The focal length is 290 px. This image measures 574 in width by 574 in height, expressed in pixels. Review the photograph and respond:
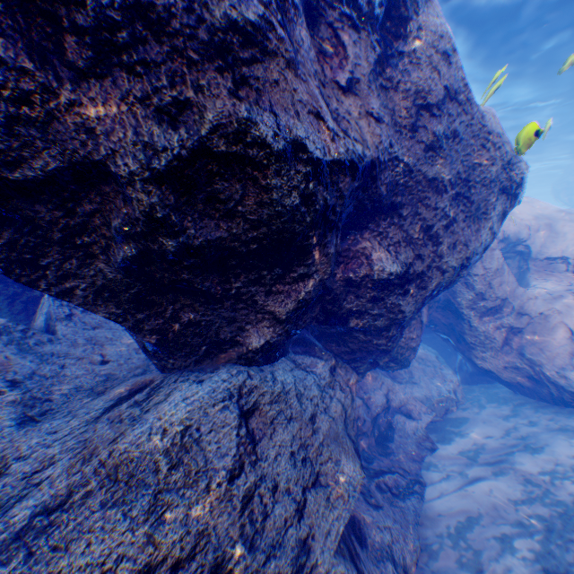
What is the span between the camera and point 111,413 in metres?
2.79

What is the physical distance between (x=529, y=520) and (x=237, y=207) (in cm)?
624

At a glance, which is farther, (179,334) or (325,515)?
(325,515)

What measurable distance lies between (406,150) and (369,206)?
0.89 meters

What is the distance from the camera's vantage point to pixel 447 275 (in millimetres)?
4867

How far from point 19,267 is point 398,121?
4221 mm

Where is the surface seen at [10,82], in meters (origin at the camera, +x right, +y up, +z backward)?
(-1.50, 1.11, -1.56)

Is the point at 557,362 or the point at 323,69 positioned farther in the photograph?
the point at 557,362

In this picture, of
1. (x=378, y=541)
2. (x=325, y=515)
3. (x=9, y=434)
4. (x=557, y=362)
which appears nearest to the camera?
(x=9, y=434)

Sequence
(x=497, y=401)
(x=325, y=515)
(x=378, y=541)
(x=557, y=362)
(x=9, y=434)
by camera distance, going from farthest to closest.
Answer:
(x=497, y=401)
(x=557, y=362)
(x=378, y=541)
(x=325, y=515)
(x=9, y=434)

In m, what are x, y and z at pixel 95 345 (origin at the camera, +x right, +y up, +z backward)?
(-2.72, -0.84, -4.08)

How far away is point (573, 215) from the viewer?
29.7ft

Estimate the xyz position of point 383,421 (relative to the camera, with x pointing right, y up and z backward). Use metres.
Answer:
(2.46, -3.42, -7.33)

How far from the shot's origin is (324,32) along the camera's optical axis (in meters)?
2.99

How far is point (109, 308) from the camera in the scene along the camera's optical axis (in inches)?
100

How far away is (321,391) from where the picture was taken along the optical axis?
443 cm

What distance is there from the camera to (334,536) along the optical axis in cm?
322

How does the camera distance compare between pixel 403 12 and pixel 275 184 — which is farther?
pixel 403 12

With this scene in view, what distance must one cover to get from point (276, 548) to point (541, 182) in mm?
50016

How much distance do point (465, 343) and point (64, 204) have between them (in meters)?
8.92

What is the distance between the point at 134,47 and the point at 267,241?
1530 millimetres

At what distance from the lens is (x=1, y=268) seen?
2.19 meters

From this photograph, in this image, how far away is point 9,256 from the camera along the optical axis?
2.13 m
